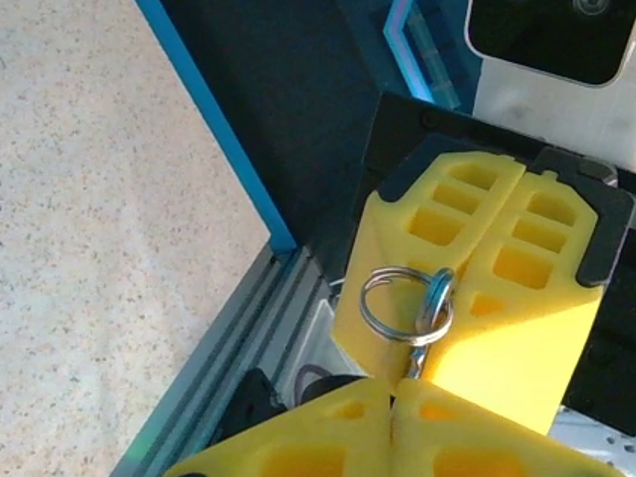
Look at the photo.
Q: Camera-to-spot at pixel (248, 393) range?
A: Approx. 52.2 cm.
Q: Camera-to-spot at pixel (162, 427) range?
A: Approx. 43.5 cm.
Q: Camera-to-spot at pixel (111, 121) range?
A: Approx. 49.1 cm.
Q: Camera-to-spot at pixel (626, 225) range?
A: Approx. 12.0 cm.
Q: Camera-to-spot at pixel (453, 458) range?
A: Approx. 7.0 cm.
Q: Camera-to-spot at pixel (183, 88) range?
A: Approx. 60.4 cm.
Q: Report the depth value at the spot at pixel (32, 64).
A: Approx. 43.6 cm.
